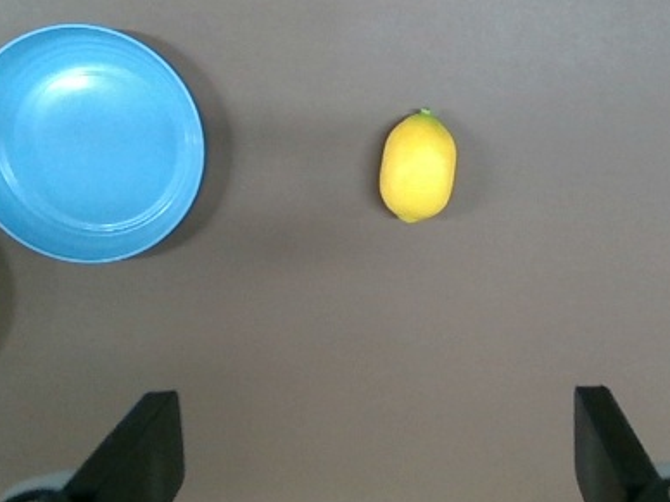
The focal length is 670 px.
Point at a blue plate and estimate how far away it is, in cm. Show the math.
Position in the image: (80, 125)
Edge pixels: (82, 25), (82, 261)
Span in pixels = 261 - 25 = 236 px
Real span ≈ 19.8 cm
Distance = focal length · real span / span in pixels = 670 · 19.8 / 236 = 56.2 cm
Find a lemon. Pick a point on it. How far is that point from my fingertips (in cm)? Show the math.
Where the fingertips would meet: at (379, 397), depth ≈ 16.4 cm
Lemon: at (422, 152), depth ≈ 51.6 cm
Forward = object depth - fingertip depth = 51.6 - 16.4 = 35.2 cm
Right of the fingertips ≈ 0.9 cm
Down from the fingertips ≈ -6.1 cm
Straight-line distance = √(forward² + right² + down²) = √(35.2² + 0.9² + (-6.1)²) = 35.7 cm
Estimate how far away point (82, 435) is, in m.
0.61
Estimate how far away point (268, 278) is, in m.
0.59
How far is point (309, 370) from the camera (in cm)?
60.4
